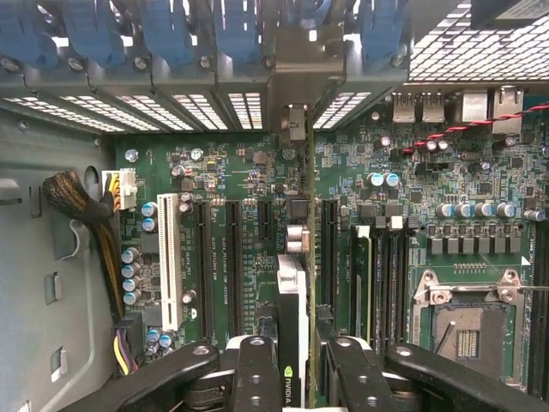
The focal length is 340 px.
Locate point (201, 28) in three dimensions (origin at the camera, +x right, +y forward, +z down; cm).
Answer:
(-2.1, 9.9, -5.4)

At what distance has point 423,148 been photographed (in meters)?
0.21

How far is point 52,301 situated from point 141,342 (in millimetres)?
71

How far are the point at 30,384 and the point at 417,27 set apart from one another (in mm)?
209

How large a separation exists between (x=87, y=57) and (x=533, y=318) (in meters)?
0.29

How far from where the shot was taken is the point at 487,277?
22.5 centimetres

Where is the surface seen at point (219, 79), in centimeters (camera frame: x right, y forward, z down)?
(-1.7, 10.8, -4.2)

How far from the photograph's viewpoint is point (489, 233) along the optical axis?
0.728ft

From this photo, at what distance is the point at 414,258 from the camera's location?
8.79 inches

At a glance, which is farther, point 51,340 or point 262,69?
point 51,340

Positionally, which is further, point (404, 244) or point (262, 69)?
point (404, 244)

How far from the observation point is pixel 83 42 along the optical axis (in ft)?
0.31

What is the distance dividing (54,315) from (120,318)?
0.06 metres

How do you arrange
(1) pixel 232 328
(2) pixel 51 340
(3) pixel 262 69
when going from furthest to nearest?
(1) pixel 232 328 → (2) pixel 51 340 → (3) pixel 262 69

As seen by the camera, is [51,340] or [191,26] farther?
[51,340]

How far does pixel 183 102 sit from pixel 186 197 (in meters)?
0.08

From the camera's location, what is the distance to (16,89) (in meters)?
0.11

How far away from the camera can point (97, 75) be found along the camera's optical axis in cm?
10.6

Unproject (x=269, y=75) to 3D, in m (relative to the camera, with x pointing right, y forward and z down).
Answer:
(-0.001, 0.108, -0.043)

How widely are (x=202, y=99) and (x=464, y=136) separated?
0.17 meters

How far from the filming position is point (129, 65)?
0.345ft

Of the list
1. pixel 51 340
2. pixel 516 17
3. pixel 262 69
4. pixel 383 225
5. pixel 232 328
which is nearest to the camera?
pixel 516 17

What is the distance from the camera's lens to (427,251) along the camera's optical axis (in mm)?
222
